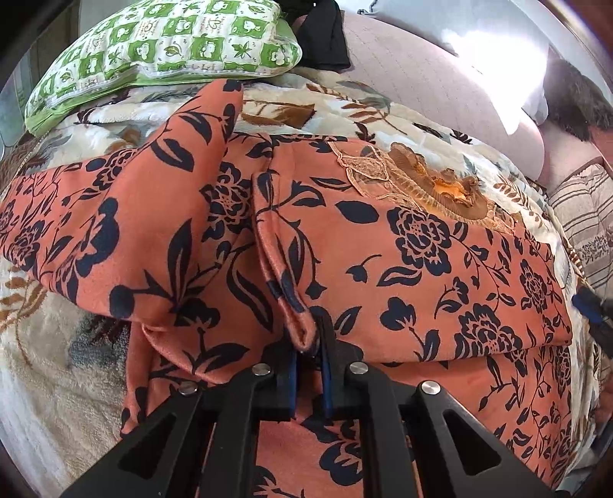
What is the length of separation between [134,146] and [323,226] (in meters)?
0.209

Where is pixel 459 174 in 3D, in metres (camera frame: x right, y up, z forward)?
(0.232, 0.133, 0.279)

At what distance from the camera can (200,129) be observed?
4.07 inches

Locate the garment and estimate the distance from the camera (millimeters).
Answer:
(283, 276), 119 millimeters

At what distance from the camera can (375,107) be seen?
0.330 meters

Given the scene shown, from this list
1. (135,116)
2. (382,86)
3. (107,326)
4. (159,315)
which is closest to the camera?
(159,315)

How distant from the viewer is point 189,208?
0.093m

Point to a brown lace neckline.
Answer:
(421,184)

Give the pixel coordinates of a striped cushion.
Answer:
[585, 222]

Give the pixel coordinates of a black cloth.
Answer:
(325,35)

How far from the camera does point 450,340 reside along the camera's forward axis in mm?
135

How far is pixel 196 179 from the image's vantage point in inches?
3.89

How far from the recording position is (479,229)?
208 mm

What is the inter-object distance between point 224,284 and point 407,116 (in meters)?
0.435

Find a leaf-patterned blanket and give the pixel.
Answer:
(58,344)

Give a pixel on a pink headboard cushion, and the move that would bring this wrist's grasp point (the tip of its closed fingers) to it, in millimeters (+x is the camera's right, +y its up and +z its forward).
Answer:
(421,77), offset (226, 397, 177)

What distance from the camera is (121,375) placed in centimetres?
8.9

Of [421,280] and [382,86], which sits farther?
[382,86]

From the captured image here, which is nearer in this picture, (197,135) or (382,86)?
(197,135)

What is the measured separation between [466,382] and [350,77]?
47.1 centimetres

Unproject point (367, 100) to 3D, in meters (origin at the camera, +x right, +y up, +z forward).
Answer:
(0.108, 0.285, 0.328)

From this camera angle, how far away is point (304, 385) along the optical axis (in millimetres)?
101

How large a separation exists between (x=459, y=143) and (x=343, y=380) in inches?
19.04
